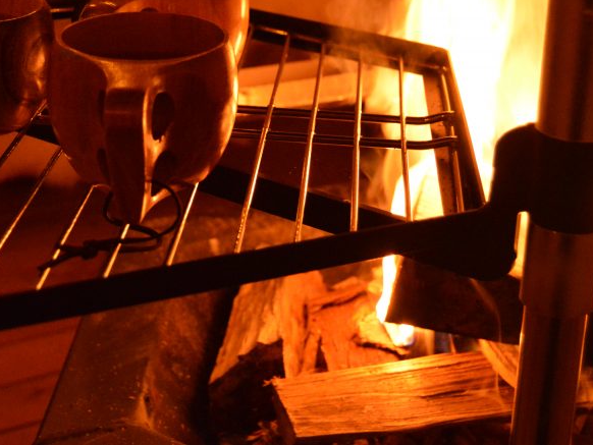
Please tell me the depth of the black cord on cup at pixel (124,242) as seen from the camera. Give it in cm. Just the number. 72.6
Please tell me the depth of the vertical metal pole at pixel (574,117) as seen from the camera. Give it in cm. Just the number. 73.2
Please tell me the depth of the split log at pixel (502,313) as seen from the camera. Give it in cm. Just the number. 108.7
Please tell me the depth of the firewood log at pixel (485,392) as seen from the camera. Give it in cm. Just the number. 107.8
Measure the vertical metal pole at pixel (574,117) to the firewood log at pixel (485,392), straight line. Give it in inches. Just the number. 15.7
